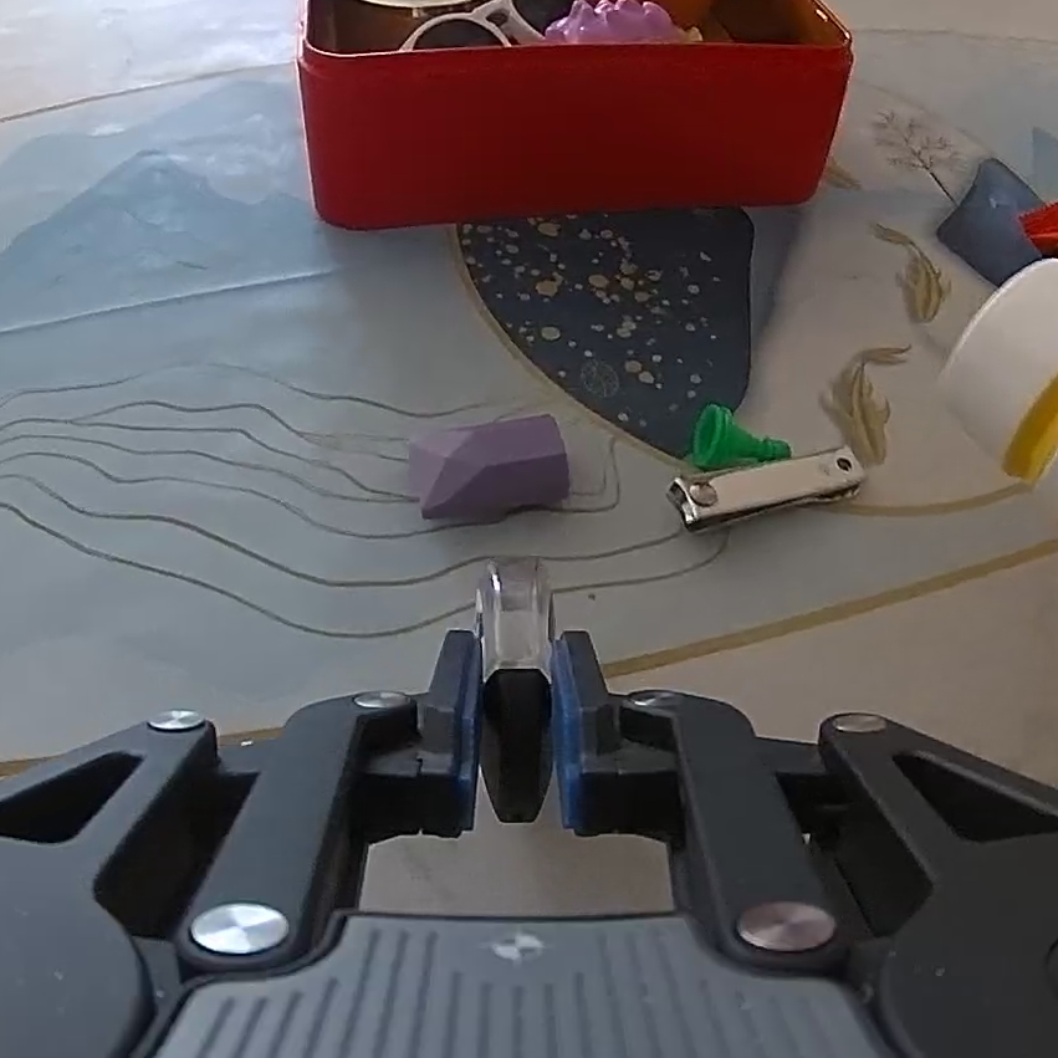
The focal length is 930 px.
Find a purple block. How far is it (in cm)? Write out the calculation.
Position in the image: (479, 470)
Edges: (411, 482), (568, 459)
Apparent size = √((568 − 411)² + (482 − 459)²) = 159 px
True size ≈ 3.9 cm
Distance = focal length × true size / apparent size = 930 × 3.9 / 159 = 22.8 cm
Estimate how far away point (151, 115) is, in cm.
34.9
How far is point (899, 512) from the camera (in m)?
0.237
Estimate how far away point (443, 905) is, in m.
0.171
